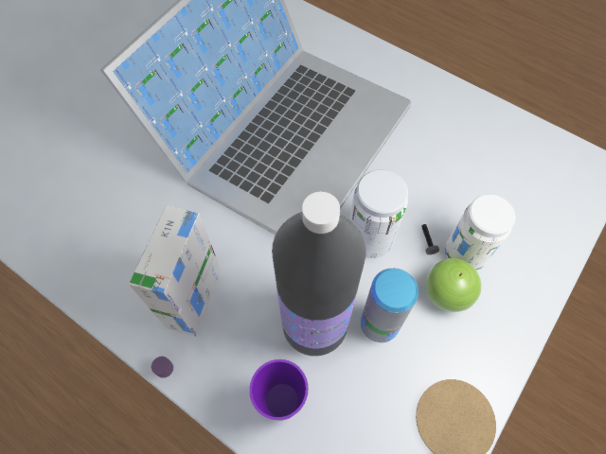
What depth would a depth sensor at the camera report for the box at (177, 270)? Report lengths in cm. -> 54.3
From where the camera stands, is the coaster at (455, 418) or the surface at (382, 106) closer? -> coaster at (455, 418)
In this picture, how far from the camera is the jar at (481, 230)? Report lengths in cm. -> 60.5
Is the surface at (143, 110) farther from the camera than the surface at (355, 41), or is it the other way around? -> surface at (355, 41)
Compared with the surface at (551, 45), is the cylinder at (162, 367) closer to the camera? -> yep
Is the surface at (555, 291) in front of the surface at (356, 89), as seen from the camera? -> yep
